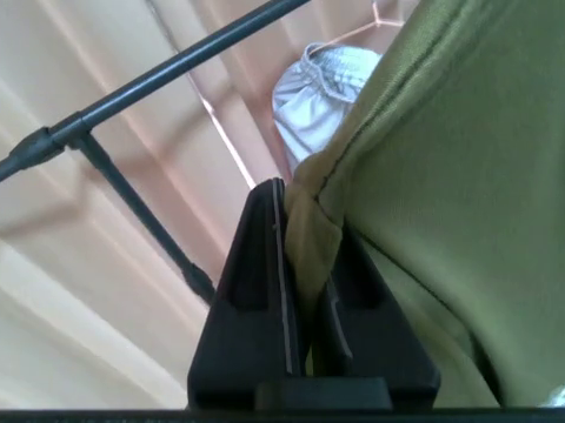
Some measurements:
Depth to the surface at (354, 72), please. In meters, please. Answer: About 0.551 m.
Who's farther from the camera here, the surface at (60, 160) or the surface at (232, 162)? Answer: The surface at (232, 162).
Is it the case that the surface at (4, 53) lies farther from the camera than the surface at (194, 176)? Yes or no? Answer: No.
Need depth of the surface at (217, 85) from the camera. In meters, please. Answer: About 0.600 m.
